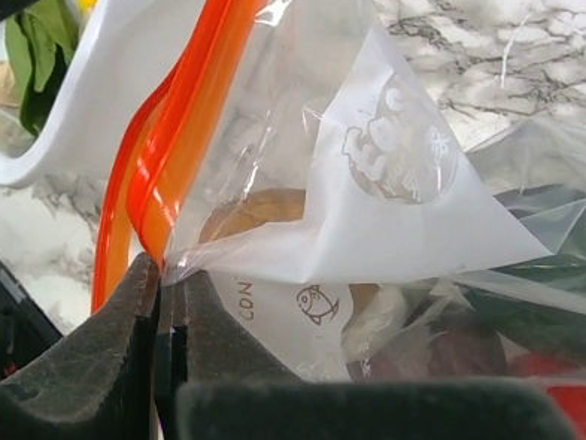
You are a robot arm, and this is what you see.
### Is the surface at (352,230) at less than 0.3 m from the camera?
yes

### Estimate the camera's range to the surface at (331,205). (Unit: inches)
It's about 5.4 in away.

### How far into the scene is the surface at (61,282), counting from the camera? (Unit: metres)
Maybe 0.522 m.

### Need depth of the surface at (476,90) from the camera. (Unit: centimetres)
I'd estimate 35.0 cm.

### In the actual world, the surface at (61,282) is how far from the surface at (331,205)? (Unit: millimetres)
About 437 mm, straight-line.

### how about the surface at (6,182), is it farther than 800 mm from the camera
no

